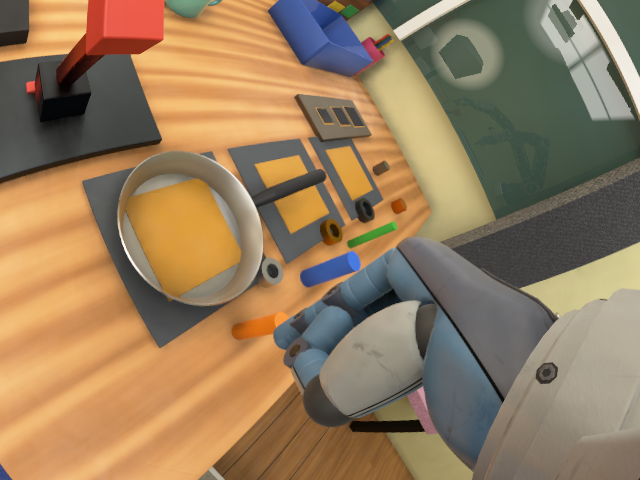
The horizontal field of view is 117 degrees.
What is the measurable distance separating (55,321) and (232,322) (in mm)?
198

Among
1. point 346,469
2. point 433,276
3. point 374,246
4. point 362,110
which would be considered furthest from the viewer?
point 346,469

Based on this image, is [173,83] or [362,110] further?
[362,110]

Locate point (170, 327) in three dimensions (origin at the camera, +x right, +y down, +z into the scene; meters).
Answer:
(-0.151, 0.088, 0.283)

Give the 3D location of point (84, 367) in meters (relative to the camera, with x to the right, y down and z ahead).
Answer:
(-0.209, 0.113, 0.206)

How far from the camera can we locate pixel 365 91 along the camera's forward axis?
101.6cm

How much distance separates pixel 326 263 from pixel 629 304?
1.309 ft

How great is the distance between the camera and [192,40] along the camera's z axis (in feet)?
1.47

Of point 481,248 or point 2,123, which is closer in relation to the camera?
point 2,123

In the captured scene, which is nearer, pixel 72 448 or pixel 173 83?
pixel 72 448

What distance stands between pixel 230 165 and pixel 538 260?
0.86 meters

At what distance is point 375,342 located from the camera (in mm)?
77

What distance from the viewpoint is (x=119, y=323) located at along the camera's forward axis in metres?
0.25

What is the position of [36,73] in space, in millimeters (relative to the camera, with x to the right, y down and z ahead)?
(-299, -176, 199)

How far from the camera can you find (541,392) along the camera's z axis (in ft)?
0.12

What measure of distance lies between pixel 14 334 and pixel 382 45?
3.691 ft

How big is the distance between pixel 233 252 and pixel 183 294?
89 millimetres

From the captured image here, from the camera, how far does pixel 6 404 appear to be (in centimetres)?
13.6

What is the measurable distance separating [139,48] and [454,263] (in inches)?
8.71

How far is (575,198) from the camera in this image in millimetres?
662

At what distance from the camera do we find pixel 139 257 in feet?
0.93

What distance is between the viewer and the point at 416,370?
72 mm

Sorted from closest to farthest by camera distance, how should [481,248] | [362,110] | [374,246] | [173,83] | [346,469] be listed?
[173,83] < [374,246] < [481,248] < [362,110] < [346,469]
